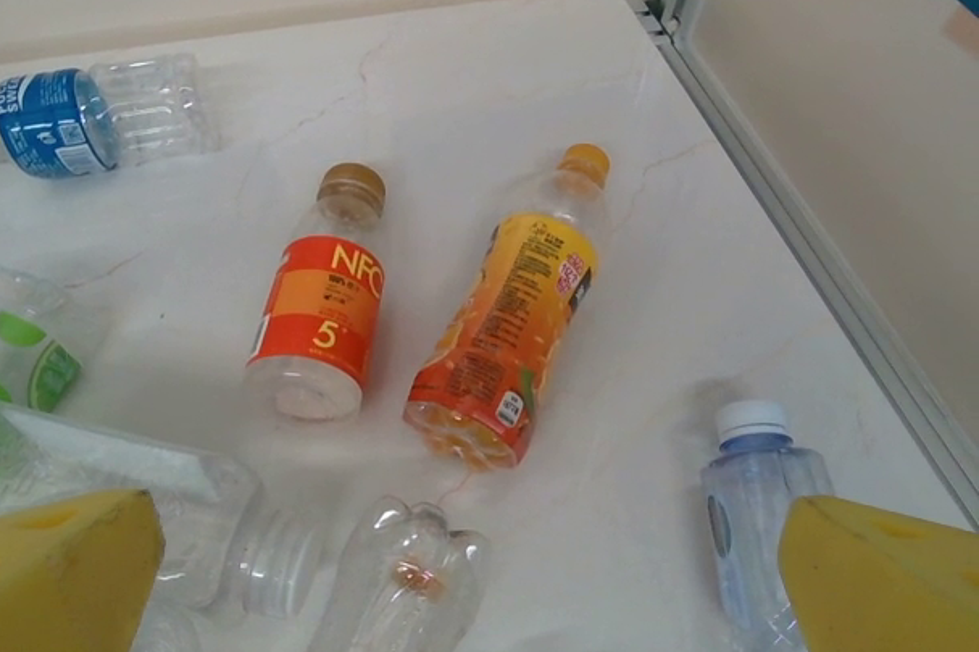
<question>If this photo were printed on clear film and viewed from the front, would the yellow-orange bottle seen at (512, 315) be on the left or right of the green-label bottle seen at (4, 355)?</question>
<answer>right</answer>
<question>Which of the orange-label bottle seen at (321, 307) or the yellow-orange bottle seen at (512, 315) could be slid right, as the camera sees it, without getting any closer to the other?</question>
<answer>the yellow-orange bottle</answer>
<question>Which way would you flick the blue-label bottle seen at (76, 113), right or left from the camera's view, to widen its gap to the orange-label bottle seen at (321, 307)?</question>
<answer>left</answer>
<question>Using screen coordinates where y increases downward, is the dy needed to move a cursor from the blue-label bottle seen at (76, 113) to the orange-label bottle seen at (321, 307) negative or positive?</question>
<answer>positive</answer>
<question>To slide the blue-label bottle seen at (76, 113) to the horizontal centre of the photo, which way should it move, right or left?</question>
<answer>right</answer>
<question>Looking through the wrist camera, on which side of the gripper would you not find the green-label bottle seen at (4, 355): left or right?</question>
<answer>right</answer>
